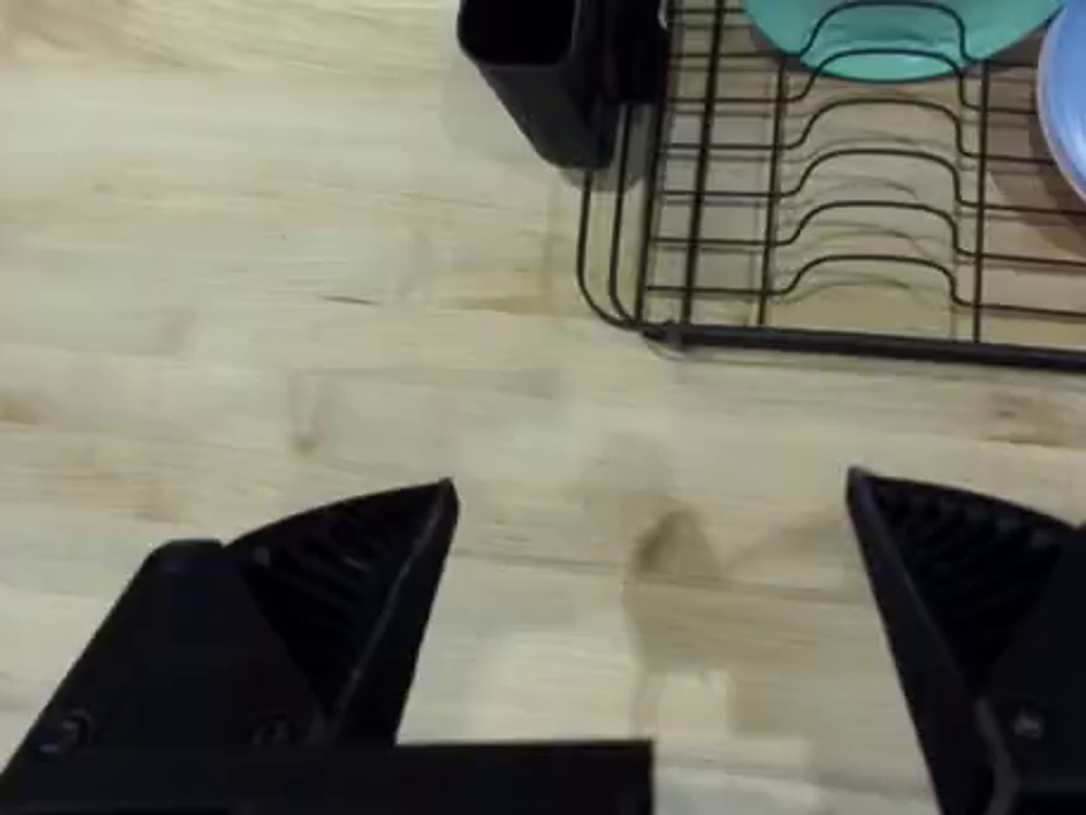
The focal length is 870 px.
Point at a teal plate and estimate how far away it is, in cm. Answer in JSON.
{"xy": [853, 44], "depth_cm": 47.1}
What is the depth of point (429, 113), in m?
0.513
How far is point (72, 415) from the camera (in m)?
0.505
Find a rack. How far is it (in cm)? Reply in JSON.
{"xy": [827, 215], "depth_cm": 47.9}
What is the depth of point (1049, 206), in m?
0.469
